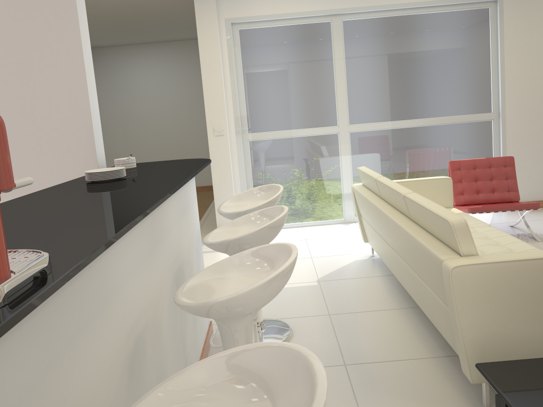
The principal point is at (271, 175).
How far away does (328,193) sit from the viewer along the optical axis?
611cm

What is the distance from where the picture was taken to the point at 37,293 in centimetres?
80

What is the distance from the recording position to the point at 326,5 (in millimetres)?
5749

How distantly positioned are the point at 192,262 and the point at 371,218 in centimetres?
173

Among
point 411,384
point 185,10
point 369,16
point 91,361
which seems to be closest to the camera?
point 91,361

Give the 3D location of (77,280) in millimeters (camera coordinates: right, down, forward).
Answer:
(-495, 266, 1198)

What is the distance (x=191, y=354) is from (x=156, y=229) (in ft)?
2.98

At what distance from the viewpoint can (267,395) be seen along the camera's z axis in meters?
0.96

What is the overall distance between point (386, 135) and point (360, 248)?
68.6 inches

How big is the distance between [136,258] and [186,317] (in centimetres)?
91

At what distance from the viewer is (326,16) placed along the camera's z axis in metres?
5.82

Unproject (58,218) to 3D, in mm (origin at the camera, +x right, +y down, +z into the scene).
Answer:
(-679, 136, 1493)

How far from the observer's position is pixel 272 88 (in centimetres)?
594

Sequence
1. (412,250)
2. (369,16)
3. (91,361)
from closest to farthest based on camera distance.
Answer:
1. (91,361)
2. (412,250)
3. (369,16)

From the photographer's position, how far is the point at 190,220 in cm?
284

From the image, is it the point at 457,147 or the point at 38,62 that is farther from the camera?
the point at 457,147

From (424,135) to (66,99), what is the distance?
4445 millimetres

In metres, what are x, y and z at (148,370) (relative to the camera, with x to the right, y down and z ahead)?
(-0.46, 0.72, 1.74)

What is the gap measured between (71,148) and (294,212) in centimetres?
351

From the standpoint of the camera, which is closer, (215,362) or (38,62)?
(215,362)

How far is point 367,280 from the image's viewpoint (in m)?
4.05

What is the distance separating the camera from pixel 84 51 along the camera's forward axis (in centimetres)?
304

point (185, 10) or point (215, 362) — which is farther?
point (185, 10)
